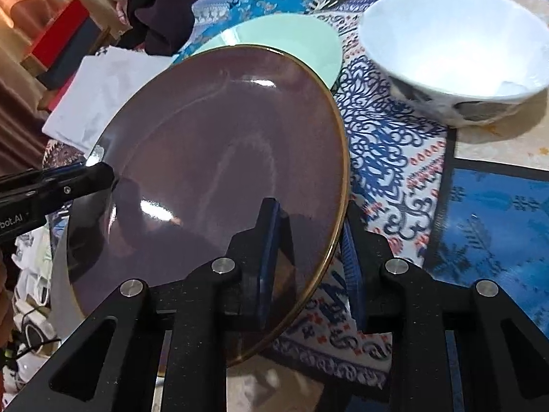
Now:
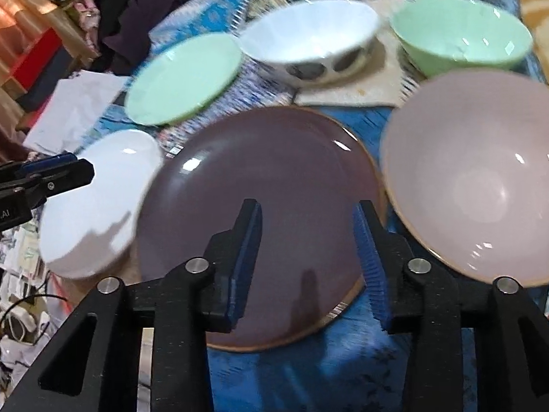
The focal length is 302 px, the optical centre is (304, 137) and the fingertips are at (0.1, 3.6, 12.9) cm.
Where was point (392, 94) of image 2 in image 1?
out of view
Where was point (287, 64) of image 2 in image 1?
[460, 98]
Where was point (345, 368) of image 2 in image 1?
out of view
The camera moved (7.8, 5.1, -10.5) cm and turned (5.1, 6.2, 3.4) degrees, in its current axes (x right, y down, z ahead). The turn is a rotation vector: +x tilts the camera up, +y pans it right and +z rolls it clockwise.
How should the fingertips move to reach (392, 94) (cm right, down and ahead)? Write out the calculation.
Same point in image 1: out of view, so can't triangulate
Estimated depth ≈ 24.9 cm
Right of the camera ≈ 7.5 cm
Down from the camera ≈ -3.7 cm
Offset = (right, down, depth) − fingertips = (7.5, -3.7, 24.9) − (0.1, 3.6, 12.9) = (7.4, -7.3, 12.0) cm
Is that point where the fingertips would close? no
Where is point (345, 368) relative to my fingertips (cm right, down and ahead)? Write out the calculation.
Same point in image 1: out of view, so can't triangulate
Estimated depth ≈ 12.5 cm
Right of the camera ≈ 2.2 cm
Down from the camera ≈ 12.4 cm
Offset = (right, down, depth) − fingertips = (2.2, 12.4, 12.5) − (0.1, 3.6, 12.9) = (2.1, 8.8, -0.4) cm
Is that point where the fingertips would close? no
